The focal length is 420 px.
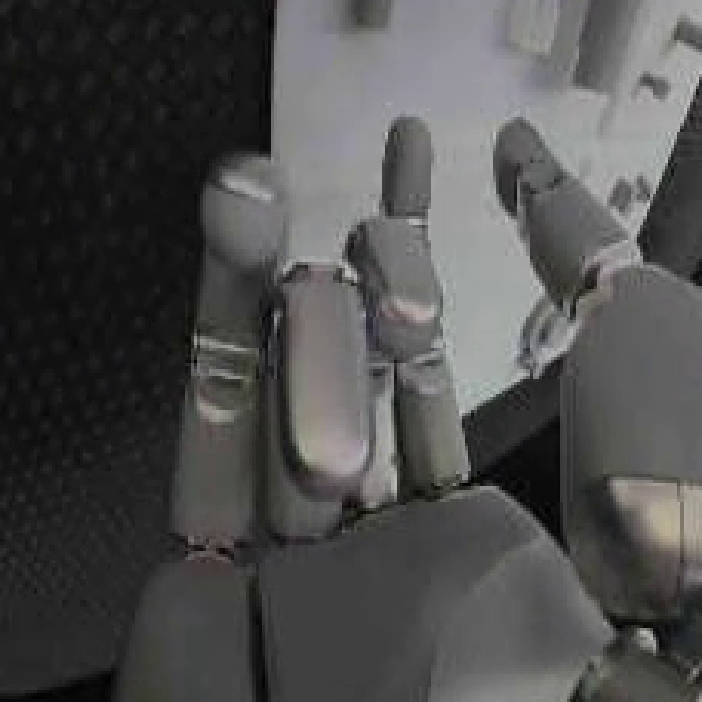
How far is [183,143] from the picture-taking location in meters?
0.141

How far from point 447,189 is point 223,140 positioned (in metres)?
0.112

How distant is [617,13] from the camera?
0.455 ft

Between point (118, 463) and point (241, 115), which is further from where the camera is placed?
point (118, 463)

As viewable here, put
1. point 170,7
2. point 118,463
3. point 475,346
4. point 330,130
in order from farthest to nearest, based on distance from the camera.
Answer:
point 475,346 → point 118,463 → point 330,130 → point 170,7

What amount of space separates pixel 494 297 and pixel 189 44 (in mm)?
228

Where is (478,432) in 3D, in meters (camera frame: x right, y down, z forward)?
(0.129, 0.070, 0.414)

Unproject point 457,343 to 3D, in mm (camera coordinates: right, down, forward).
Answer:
(74, -4, 285)

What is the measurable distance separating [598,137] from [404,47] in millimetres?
171

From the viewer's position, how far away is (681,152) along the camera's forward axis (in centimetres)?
31.0

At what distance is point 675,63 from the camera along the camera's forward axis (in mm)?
215

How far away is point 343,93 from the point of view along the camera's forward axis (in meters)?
0.149

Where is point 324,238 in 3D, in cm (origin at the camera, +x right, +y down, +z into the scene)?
(-1.2, -4.0, 18.5)

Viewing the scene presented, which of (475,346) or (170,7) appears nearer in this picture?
(170,7)

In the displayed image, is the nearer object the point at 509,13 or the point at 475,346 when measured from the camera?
the point at 509,13

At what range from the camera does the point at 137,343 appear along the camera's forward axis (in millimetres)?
182

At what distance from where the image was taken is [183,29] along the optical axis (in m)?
0.118

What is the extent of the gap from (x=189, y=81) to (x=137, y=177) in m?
0.034

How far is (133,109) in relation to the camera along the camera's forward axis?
0.127m

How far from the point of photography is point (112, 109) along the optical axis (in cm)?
12.4

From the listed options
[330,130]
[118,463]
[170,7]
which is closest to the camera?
[170,7]

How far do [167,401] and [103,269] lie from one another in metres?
0.070
